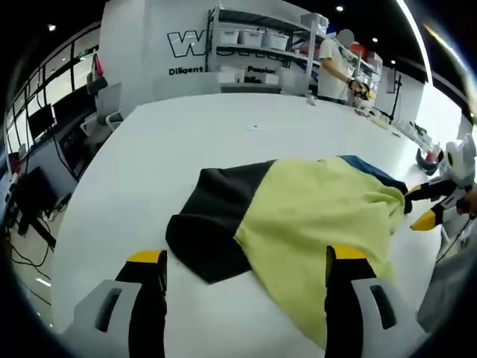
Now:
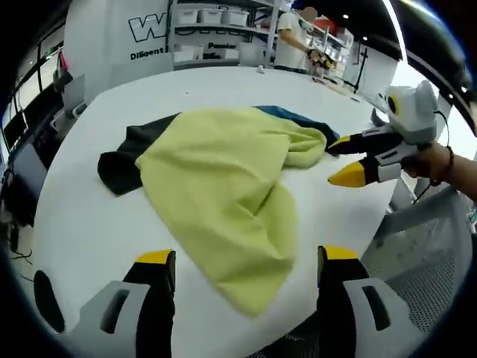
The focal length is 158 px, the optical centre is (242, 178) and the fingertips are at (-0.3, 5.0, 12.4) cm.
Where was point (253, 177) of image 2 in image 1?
[375, 260]
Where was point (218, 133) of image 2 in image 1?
[320, 195]
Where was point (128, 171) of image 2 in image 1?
[219, 245]
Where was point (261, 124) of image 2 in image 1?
[351, 181]
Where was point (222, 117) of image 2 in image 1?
[317, 171]
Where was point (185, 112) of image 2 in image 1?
[278, 162]
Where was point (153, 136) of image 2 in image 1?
[248, 193]
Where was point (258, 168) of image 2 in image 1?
[377, 248]
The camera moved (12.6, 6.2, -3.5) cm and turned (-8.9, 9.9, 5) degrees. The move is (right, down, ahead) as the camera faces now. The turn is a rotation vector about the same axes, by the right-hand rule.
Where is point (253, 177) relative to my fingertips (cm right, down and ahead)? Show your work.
Match in image 1: (375, 260)
Lens distortion: too large to triangulate
Estimated depth ≈ 19.2 cm
Right of the camera = (x − centre x) × depth / focal length = (253 − 242) × 19.2 / 158 = 1.3 cm
Down from the camera = (y − centre y) × depth / focal length = (177 − 178) × 19.2 / 158 = -0.1 cm
From the fingertips = (right, down, depth) − fingertips = (1.3, -0.1, 19.2) − (-0.3, 5.0, 12.4) = (1.6, -5.1, 6.8) cm
If I closed now, would that point be between the fingertips? no
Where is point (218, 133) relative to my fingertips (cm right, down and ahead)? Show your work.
Match in image 1: (320, 195)
Lens distortion: too large to triangulate
Estimated depth ≈ 27.5 cm
Right of the camera ≈ -4.4 cm
Down from the camera ≈ -8.1 cm
From the fingertips = (right, down, depth) − fingertips = (-4.4, -8.1, 27.5) − (-0.3, 5.0, 12.4) = (-4.1, -13.1, 15.1) cm
If I closed now, would that point be between the fingertips? no
